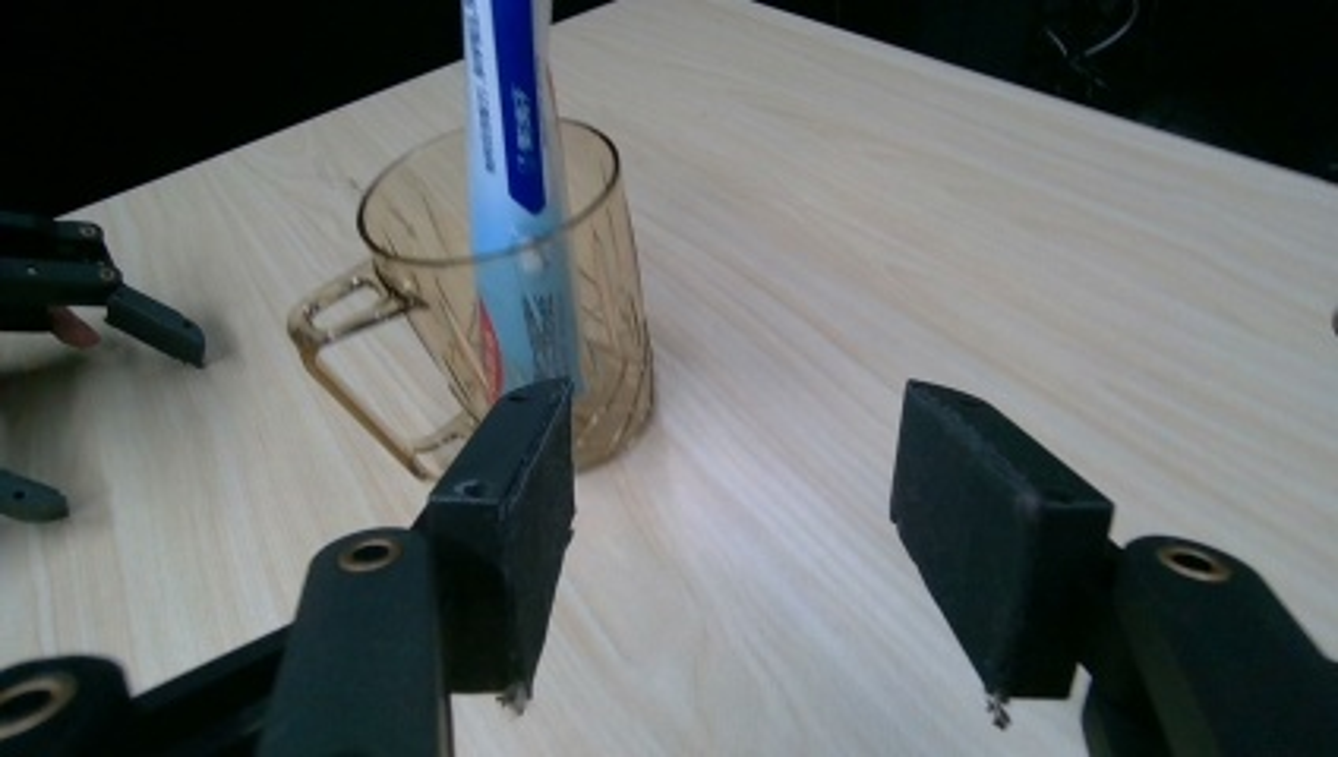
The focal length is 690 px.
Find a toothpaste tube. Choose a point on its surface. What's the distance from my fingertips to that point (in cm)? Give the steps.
Where the fingertips would meet: at (722, 418), depth ≈ 11.2 cm
Toothpaste tube: at (519, 187), depth ≈ 18.9 cm
Forward = object depth - fingertip depth = 18.9 - 11.2 = 7.7 cm
Right of the fingertips ≈ -5.0 cm
Down from the fingertips ≈ -5.9 cm
Distance = √(forward² + right² + down²) = √(7.7² + (-5.0)² + (-5.9)²) = 10.9 cm
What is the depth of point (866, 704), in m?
0.187
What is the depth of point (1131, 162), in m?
0.336
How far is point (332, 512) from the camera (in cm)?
25.2
